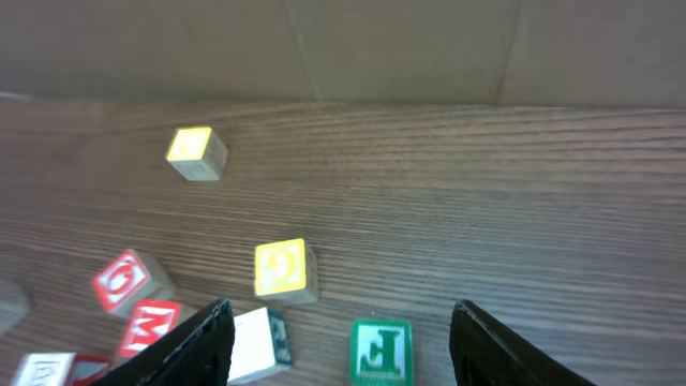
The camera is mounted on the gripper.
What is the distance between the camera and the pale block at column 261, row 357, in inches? ~6.9 in
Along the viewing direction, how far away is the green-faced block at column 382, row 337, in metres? ~0.168 m
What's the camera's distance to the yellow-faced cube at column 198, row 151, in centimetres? ~25.8 cm
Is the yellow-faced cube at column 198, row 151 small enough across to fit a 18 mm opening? No
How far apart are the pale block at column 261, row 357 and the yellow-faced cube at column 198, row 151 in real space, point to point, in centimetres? ~15.5 cm
